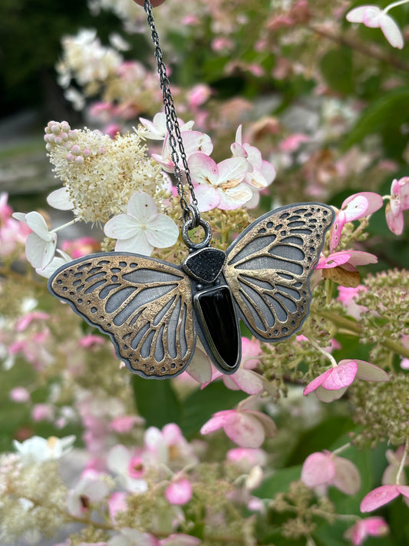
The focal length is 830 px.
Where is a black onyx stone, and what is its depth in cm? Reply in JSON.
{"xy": [219, 325], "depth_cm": 23.9}
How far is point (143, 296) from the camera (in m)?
0.238
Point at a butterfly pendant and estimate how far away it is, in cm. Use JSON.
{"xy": [200, 292], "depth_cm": 23.8}
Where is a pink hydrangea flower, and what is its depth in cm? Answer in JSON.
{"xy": [343, 378], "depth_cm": 24.3}
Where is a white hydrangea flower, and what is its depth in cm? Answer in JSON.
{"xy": [142, 227], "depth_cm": 24.6}
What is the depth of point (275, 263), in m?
0.248
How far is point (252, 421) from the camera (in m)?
0.286
